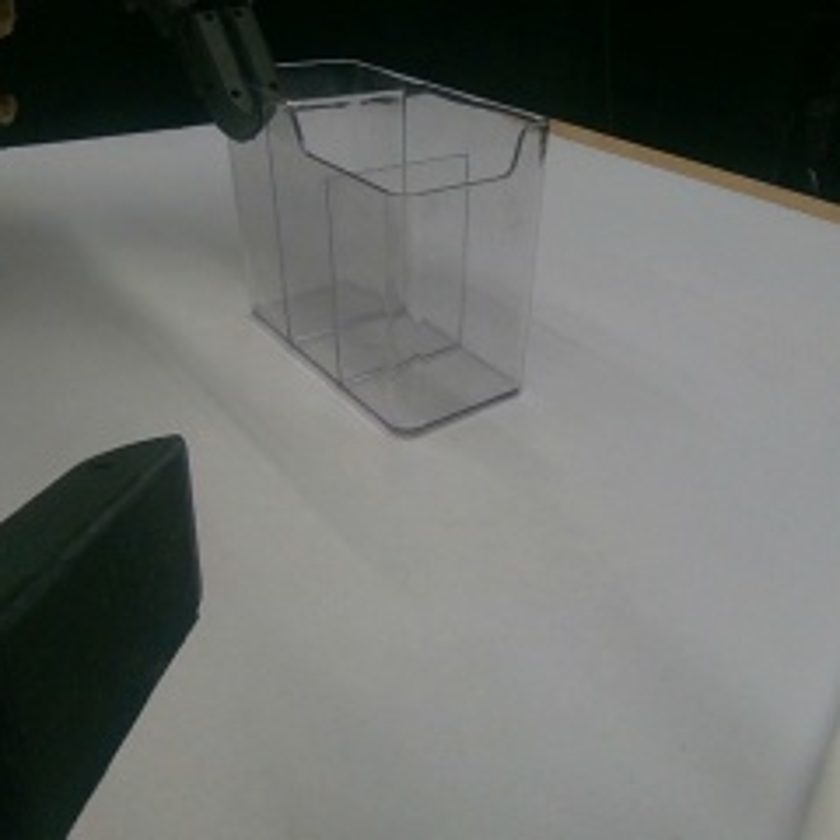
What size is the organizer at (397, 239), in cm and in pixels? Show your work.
Physical span: about 13.3 cm
Opposite edges: (364, 407), (397, 73)
Span in pixels = sqrt((397 - 364)^2 + (407 - 73)^2) = 336 px
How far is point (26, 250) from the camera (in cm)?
39.6
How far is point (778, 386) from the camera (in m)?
0.30
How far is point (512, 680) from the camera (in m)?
0.19
